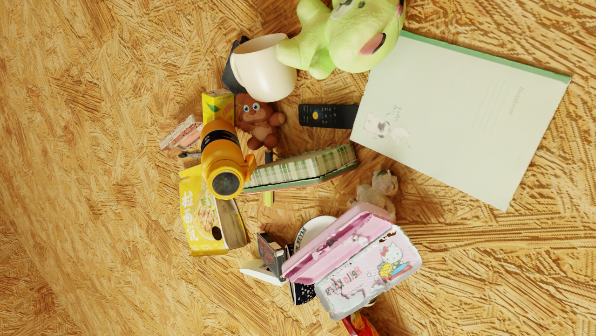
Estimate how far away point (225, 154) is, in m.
0.745
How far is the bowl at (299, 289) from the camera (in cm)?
85.9
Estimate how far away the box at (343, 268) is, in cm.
67.9
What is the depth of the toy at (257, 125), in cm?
80.9
